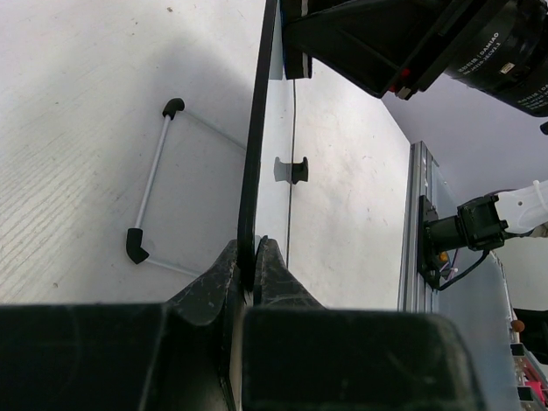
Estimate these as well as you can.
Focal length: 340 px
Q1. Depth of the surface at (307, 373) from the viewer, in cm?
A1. approximately 3.0 centimeters

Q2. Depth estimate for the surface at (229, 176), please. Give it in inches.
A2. approximately 13.3 inches

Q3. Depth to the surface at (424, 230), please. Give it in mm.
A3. approximately 648 millimeters

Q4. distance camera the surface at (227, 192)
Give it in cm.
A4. approximately 32.7 centimeters

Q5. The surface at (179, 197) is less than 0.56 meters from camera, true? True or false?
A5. true

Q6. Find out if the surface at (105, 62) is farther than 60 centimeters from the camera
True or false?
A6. false

